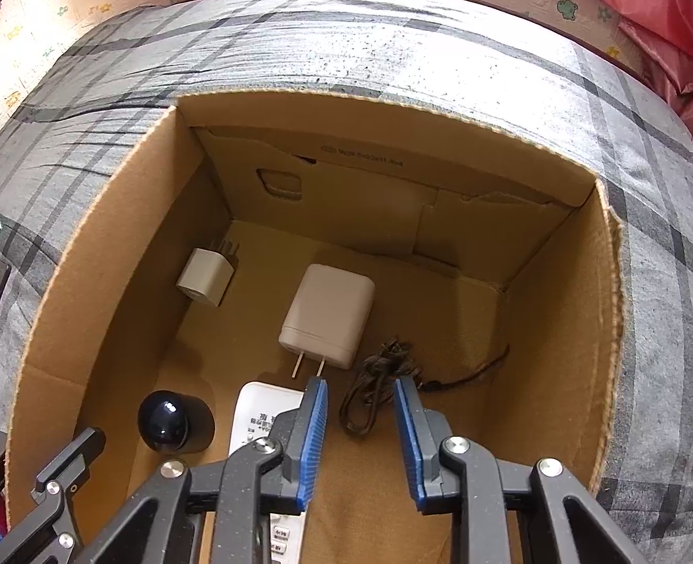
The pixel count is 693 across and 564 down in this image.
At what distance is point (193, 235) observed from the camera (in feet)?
0.621

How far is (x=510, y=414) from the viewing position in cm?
13.0

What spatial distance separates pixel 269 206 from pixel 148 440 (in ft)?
0.540

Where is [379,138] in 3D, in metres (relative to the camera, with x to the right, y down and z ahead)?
(0.014, -0.064, 0.130)

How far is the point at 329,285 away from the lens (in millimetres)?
175

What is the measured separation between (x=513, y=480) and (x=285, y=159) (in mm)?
172

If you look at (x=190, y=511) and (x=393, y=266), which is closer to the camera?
(x=190, y=511)

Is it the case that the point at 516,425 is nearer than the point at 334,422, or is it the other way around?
the point at 516,425

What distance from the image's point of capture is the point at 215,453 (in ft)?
0.526

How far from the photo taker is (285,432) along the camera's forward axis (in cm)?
8.6

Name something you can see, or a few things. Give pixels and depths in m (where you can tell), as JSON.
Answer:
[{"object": "small white cube charger", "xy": [202, 277], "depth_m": 0.186}, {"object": "open brown cardboard box", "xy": [562, 308], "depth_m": 0.112}, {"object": "larger white plug adapter", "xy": [327, 316], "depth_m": 0.168}, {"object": "coiled dark cable", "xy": [372, 386]}]

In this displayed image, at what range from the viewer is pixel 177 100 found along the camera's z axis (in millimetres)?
134

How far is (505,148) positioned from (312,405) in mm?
123

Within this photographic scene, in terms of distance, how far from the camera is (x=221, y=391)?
6.99 inches

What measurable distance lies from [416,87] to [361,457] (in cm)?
36.2

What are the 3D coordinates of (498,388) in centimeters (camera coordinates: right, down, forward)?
(8.6, 5.9, 15.5)

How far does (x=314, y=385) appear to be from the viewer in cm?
11.1

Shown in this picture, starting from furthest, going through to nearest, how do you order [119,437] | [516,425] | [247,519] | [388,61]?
[388,61]
[119,437]
[516,425]
[247,519]
